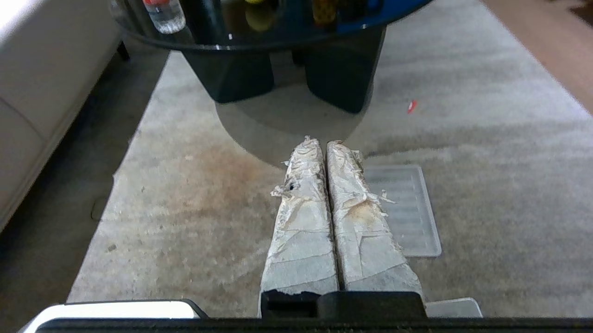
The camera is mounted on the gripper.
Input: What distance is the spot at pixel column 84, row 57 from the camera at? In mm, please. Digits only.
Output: 1022
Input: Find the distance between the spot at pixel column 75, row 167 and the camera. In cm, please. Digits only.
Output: 102.0
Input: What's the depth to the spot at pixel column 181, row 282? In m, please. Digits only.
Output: 0.737
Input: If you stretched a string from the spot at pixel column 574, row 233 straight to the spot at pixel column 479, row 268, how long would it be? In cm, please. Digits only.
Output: 25.8
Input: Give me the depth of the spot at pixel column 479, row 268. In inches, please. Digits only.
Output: 26.8
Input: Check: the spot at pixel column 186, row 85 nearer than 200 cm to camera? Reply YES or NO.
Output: YES
